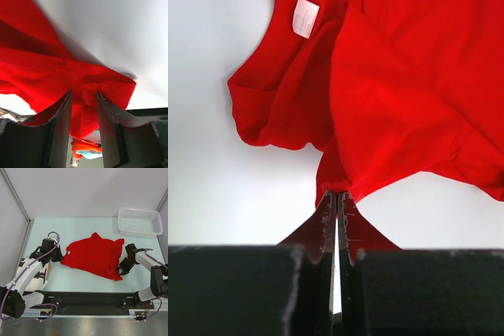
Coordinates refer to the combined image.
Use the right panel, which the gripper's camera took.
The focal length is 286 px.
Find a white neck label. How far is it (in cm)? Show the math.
Pixel: (304, 17)
Edges: (293, 14), (314, 21)
Apparent size = √((314 - 293)² + (21 - 14)²) = 22 px
Real size ≈ 1.7 cm
Distance = focal length · real size / apparent size = 286 · 1.7 / 22 = 22.1 cm
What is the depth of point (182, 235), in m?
0.24
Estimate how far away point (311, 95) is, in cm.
24.3
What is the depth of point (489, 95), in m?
0.32
